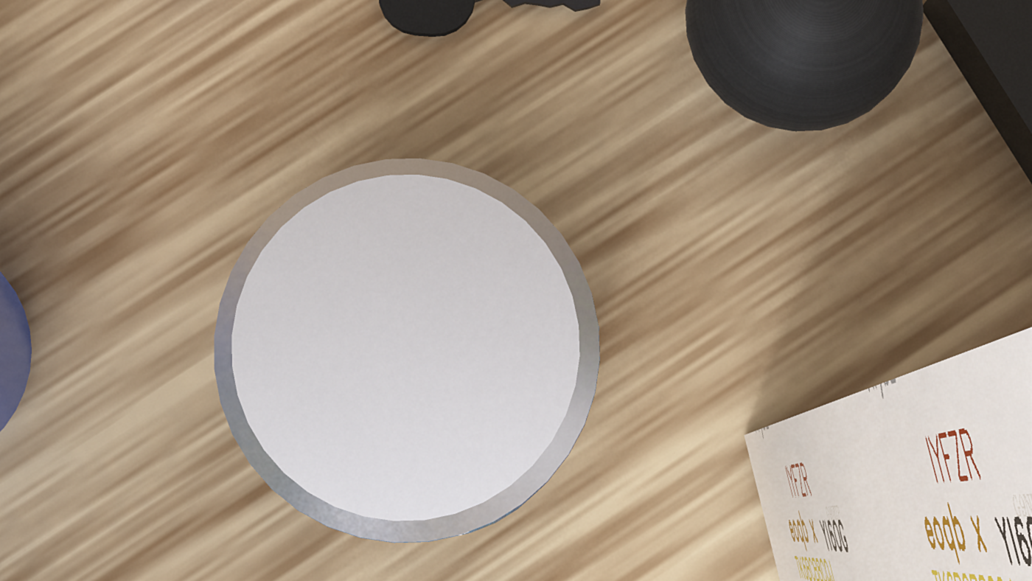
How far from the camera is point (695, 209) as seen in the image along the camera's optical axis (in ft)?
1.481

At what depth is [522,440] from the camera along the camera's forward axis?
1.094ft

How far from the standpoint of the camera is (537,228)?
34.0 centimetres

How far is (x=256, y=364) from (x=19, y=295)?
13.6cm

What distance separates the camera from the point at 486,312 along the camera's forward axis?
337 mm

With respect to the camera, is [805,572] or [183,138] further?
[183,138]

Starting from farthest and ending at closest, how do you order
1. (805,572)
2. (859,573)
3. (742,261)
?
(742,261) > (805,572) > (859,573)

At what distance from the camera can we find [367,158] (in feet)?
1.484

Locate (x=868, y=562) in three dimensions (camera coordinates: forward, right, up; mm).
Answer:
(325, 65, -50)

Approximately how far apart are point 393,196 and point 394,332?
0.086 ft

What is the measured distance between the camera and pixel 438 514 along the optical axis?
0.332 metres

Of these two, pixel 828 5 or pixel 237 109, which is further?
pixel 237 109

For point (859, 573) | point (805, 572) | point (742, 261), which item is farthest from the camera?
point (742, 261)

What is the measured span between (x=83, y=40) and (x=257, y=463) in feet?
0.548

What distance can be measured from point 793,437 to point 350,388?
0.099 meters

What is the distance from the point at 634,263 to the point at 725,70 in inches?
2.32

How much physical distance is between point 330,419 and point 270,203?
12.9cm

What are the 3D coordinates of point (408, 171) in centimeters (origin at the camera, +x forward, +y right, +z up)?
(34.1, -2.1, 2.3)

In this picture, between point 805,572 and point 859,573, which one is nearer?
point 859,573

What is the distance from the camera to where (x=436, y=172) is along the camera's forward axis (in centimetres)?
34.1

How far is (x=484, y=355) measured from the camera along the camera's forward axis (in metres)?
0.336

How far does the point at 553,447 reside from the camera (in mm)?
334

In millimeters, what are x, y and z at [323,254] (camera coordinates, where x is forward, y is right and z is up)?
(338, -37, 7)
